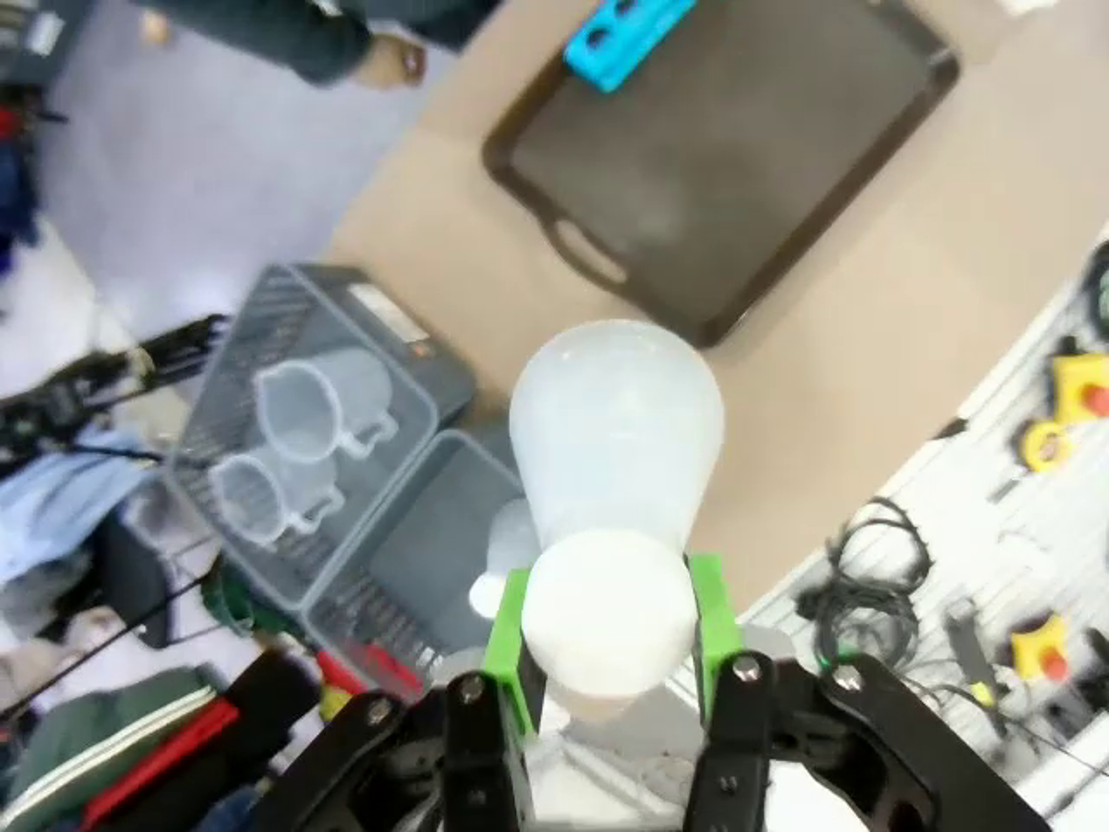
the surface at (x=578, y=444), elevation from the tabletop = 42cm.
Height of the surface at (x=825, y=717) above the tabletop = 51cm.
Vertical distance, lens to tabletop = 59cm.
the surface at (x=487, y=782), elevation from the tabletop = 53cm.
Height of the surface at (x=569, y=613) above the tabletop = 48cm.
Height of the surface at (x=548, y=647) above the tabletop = 49cm.
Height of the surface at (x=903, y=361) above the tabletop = 0cm.
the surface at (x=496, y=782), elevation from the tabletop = 53cm.
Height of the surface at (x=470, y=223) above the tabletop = 0cm.
